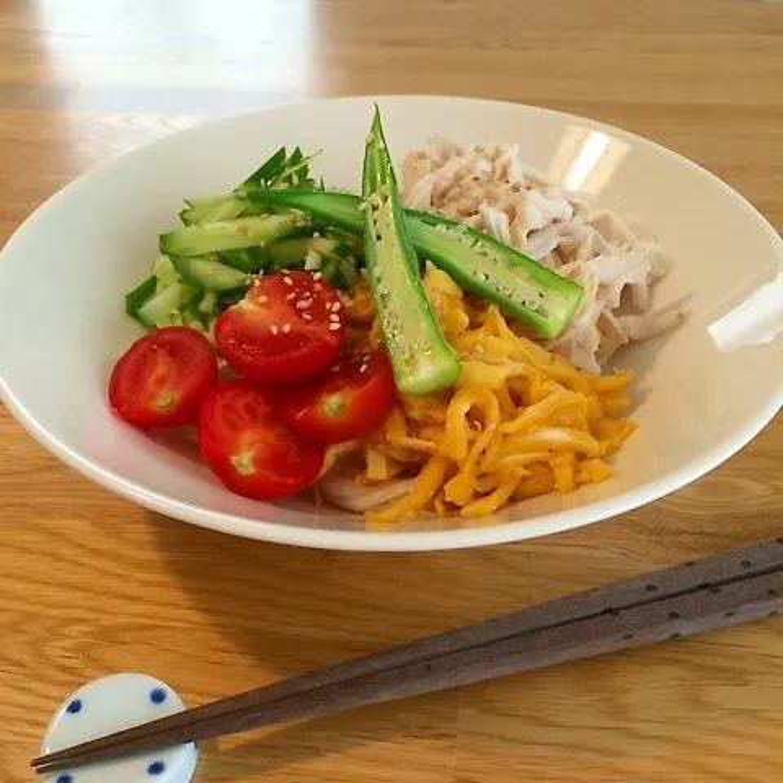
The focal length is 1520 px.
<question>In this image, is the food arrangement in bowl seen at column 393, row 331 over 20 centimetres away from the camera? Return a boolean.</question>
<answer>True</answer>
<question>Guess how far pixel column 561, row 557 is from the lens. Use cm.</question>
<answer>35.8 centimetres.</answer>
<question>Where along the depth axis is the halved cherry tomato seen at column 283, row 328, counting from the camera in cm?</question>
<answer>35.3 centimetres.</answer>
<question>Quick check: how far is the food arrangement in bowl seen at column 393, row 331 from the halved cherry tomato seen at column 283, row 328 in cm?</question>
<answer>2.7 centimetres.</answer>
